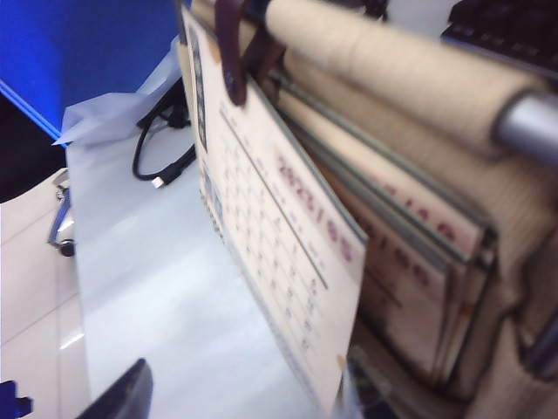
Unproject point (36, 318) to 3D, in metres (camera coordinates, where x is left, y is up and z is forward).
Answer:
(0.916, -0.406, 1.472)

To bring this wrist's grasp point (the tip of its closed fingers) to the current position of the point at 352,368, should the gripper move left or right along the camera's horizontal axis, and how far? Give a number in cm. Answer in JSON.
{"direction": "right", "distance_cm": 2.5}

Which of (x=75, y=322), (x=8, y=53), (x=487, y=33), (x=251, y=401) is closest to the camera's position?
(x=251, y=401)

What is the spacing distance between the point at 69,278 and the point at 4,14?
1.366 meters

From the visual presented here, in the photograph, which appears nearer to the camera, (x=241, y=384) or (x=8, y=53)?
(x=241, y=384)

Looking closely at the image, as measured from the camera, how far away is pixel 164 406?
0.708 feet

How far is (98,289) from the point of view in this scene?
29.2cm

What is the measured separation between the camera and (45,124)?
0.433m

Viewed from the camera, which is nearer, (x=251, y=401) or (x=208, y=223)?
(x=251, y=401)

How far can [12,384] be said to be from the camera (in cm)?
41.0

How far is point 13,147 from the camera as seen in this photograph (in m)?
1.253

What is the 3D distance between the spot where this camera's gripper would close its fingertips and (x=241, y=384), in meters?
0.122

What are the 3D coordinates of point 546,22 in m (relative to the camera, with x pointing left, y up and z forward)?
(-0.145, 0.103, 0.219)

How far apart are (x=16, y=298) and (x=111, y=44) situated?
1.565 m

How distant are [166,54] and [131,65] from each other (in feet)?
0.134

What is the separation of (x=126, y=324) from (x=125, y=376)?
0.623ft

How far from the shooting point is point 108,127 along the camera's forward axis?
39.1 centimetres

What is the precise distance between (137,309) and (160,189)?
0.351ft

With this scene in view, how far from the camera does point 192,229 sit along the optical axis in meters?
0.288

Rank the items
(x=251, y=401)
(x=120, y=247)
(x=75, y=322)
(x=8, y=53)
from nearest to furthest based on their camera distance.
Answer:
(x=251, y=401)
(x=120, y=247)
(x=8, y=53)
(x=75, y=322)

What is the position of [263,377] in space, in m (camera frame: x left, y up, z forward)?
(0.010, -0.086, 0.202)

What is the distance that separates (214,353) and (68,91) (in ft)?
1.144

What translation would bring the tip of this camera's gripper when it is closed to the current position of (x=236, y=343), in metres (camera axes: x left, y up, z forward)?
(0.017, -0.037, 0.123)

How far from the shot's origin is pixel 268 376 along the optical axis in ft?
0.659

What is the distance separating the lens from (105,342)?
0.851 ft

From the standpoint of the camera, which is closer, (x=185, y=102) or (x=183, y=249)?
(x=183, y=249)

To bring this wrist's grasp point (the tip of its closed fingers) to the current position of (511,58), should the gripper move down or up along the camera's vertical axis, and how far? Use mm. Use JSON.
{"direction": "up", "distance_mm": 125}
